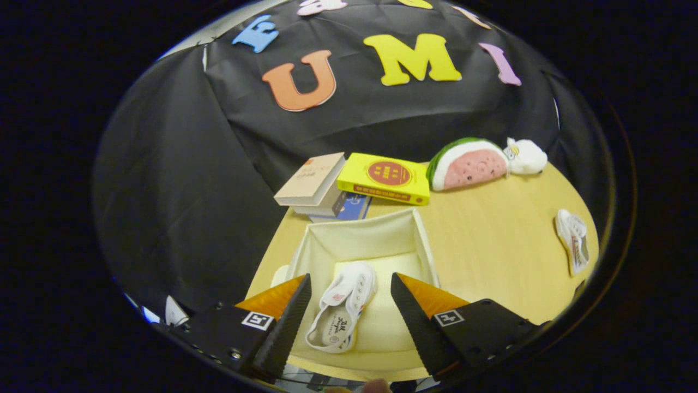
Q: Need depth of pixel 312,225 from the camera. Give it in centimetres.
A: Roughly 29.3cm from the viewpoint.
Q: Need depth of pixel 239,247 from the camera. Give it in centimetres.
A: Roughly 73.5cm from the viewpoint.
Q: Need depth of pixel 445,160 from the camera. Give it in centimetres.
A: Roughly 43.9cm from the viewpoint.
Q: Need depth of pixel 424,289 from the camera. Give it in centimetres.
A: Roughly 10.6cm from the viewpoint.
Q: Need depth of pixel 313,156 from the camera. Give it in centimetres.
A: Roughly 78.1cm from the viewpoint.
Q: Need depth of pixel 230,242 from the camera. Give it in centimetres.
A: Roughly 69.3cm from the viewpoint.
